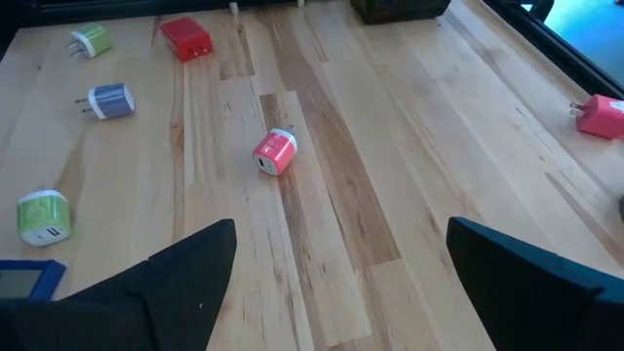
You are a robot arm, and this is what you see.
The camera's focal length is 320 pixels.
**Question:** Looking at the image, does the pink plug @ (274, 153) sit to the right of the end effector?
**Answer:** no

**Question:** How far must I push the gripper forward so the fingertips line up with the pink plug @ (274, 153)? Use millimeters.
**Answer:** 185 mm

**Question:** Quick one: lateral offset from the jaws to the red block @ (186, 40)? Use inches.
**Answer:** 7.0 in left

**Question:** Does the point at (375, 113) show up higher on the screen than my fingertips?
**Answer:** yes

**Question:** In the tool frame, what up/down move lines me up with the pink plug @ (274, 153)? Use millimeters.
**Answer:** 29 mm down

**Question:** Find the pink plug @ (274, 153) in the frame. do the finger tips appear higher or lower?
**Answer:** lower

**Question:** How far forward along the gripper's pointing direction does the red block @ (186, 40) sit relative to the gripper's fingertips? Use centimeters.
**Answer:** 33.7 cm

